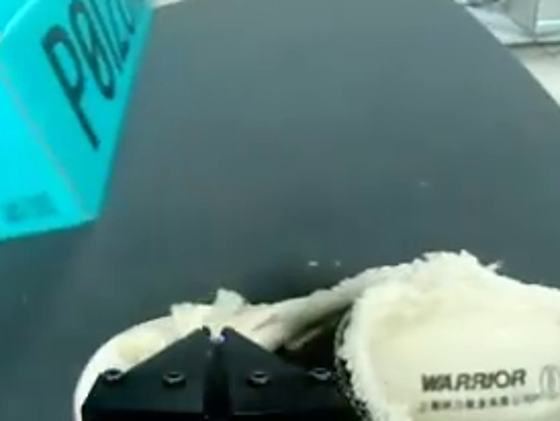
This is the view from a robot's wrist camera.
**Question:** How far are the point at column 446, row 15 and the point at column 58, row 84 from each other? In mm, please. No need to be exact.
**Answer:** 415

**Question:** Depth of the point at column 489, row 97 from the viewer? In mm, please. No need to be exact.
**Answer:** 335

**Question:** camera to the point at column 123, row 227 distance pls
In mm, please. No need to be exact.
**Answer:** 297

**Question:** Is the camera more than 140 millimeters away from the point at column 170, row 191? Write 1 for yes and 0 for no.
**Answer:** 1

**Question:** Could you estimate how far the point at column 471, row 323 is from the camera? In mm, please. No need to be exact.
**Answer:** 180

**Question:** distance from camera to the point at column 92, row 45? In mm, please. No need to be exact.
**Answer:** 325

